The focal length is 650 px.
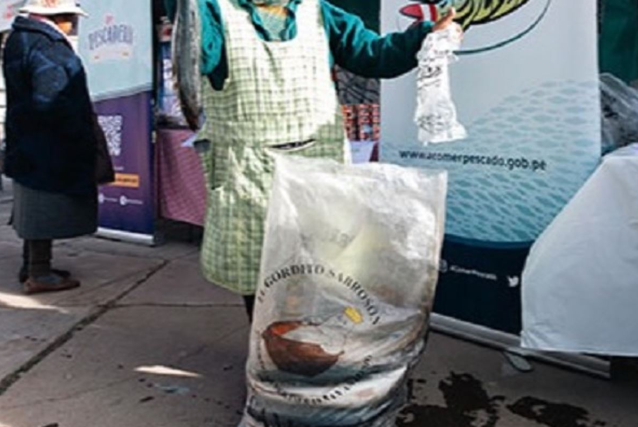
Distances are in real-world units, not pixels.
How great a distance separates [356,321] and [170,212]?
3430 millimetres

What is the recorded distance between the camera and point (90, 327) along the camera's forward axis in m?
3.18

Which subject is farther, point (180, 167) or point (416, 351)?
point (180, 167)

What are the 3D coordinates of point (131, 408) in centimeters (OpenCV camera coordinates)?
(-63, 66, 233)

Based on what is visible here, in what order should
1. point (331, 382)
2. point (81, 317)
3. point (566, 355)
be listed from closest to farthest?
1. point (331, 382)
2. point (566, 355)
3. point (81, 317)

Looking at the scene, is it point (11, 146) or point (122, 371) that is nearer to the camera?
point (122, 371)

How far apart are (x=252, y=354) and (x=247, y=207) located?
45 centimetres

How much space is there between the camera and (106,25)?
496 centimetres

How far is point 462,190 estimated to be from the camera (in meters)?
2.63

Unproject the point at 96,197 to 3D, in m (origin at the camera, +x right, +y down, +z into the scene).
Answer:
(-1.24, -0.09, 3.77)

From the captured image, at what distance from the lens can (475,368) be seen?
8.34 ft

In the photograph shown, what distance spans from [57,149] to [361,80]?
2.11 metres

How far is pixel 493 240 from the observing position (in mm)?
2554

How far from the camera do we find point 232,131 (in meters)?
2.01

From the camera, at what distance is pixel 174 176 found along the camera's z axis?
190 inches

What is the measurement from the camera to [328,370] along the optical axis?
1695 mm

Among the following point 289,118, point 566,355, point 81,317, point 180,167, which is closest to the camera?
point 289,118

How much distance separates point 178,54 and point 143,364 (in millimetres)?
1395

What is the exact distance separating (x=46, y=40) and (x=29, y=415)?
76.5 inches

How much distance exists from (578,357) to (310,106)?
1397 millimetres

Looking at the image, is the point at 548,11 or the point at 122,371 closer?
the point at 548,11

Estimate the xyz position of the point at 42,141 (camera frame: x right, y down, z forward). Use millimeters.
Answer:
(-1415, -377, 3473)

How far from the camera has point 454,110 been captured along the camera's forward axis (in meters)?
2.24
